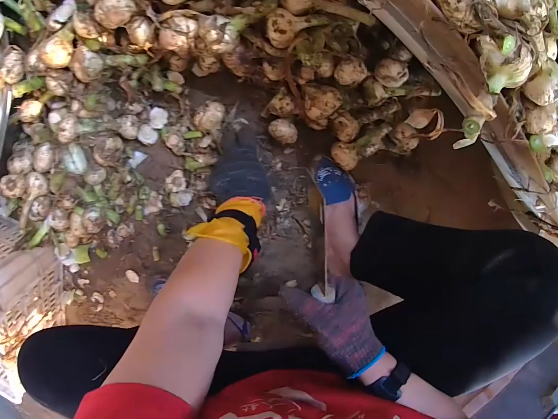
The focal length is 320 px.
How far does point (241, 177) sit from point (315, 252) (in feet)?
0.845

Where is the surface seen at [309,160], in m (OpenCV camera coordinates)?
(0.060, -0.095, 0.611)

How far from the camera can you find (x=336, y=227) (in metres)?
0.564

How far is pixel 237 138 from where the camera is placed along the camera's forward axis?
0.524m

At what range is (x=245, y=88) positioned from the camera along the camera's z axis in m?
0.551

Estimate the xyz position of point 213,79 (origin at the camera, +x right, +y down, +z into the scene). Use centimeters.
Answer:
(-11.8, -24.0, 53.6)

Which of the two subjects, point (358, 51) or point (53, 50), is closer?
point (53, 50)

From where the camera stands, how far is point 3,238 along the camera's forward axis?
51.8 cm

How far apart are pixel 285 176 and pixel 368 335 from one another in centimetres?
36.9

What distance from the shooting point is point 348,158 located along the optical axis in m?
0.547

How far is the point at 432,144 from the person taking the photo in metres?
0.583

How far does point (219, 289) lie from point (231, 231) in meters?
0.103

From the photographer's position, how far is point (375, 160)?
2.005ft

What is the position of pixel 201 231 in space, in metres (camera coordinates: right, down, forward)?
(-0.104, 0.030, 0.413)

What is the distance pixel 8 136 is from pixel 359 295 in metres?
0.760

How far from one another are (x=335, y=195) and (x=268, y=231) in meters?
0.157

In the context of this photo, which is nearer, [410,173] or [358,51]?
[358,51]

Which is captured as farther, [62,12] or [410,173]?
[410,173]

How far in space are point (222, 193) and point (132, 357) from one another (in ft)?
1.001

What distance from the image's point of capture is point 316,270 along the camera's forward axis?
678 millimetres

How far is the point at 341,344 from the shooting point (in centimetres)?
30.4
